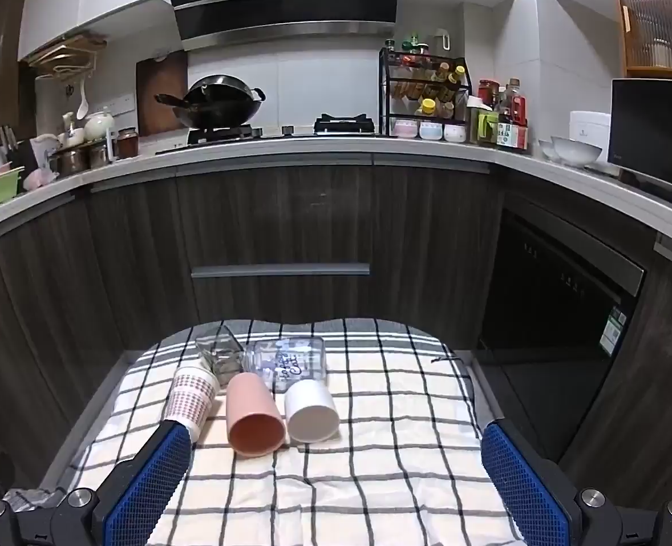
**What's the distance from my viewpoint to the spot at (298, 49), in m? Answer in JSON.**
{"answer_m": 1.295}

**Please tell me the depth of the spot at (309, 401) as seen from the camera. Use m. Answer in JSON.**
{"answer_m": 0.403}

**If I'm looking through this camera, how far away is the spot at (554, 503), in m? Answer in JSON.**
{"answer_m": 0.058}

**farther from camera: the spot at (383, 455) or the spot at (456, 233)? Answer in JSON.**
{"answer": "spot at (456, 233)"}

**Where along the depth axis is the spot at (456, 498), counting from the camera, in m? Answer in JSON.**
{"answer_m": 0.326}

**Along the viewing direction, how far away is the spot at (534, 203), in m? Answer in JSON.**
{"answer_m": 0.779}

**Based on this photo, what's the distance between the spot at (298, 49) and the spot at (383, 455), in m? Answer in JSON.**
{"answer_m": 1.518}

